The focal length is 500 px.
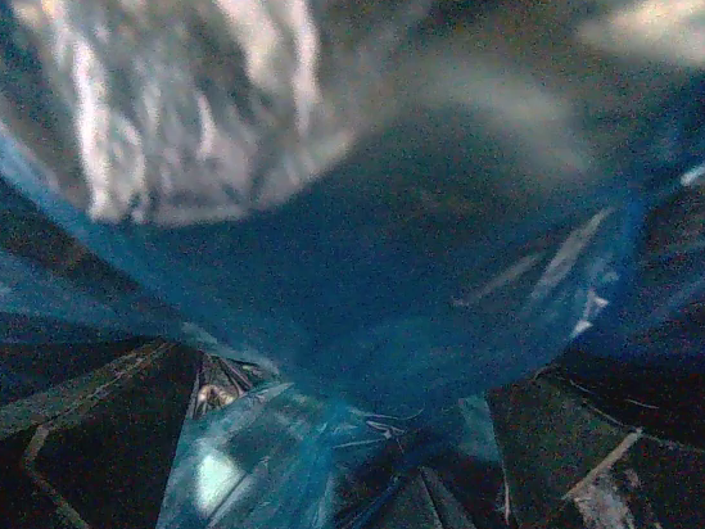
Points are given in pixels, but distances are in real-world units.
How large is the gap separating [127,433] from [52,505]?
0.027 meters

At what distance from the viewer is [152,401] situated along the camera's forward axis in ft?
0.372

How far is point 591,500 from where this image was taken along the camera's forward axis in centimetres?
8.2

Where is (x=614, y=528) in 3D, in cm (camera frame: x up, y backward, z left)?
(-4.0, -7.5, -4.0)

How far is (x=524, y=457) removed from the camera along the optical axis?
11.2cm

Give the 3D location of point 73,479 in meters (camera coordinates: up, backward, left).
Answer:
(-0.036, -0.082, 0.047)

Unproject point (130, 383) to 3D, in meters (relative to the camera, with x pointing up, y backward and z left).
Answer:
(-0.025, -0.103, 0.047)

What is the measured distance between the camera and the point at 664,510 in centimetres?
6.4

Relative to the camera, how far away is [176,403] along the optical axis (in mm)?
129

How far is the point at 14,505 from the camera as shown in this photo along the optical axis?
2.63 inches

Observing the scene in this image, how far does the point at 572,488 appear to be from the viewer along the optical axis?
3.51 inches

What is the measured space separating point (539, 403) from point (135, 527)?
90 millimetres

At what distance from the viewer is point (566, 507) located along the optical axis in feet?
0.299

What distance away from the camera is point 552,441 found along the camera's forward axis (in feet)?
0.319
